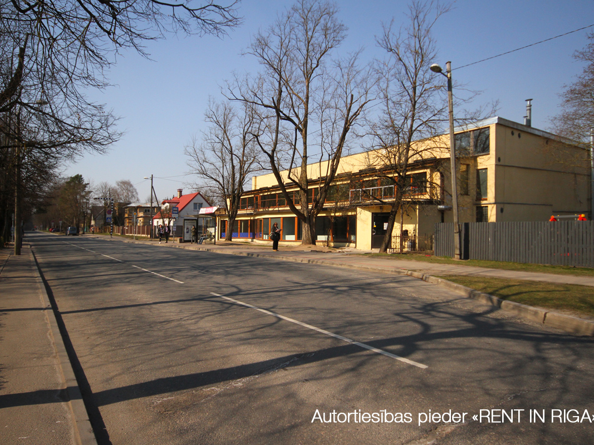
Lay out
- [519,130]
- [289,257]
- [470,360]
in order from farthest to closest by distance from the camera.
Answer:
[519,130] → [289,257] → [470,360]

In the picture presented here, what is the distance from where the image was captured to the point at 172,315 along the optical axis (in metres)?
7.67

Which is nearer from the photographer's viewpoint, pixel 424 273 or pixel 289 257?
pixel 424 273

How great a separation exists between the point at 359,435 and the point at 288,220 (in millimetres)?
34352

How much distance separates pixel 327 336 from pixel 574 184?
32.8 meters

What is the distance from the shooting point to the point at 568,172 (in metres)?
29.8

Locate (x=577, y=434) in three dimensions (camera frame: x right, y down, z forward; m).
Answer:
(2.36, 1.79, 3.41)

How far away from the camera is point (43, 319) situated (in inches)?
287

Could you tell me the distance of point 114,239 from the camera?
53.6 m

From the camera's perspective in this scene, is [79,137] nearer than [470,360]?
No

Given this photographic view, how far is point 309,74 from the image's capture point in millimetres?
27174

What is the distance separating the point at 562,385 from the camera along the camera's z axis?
447cm

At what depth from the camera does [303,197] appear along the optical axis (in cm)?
2859

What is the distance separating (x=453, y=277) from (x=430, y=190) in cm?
1274

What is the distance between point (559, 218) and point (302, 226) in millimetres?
19380

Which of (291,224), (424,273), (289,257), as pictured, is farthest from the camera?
(291,224)

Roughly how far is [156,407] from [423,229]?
23608 millimetres

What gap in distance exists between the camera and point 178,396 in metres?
4.14

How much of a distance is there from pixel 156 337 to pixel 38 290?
20.9 feet

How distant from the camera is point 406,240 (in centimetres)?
2532

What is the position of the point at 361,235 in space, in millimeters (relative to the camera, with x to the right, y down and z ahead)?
(4576, 928, 28438)

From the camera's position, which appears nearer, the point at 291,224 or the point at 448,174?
the point at 448,174

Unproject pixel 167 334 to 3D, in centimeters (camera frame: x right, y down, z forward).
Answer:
(-208, 180, 639)
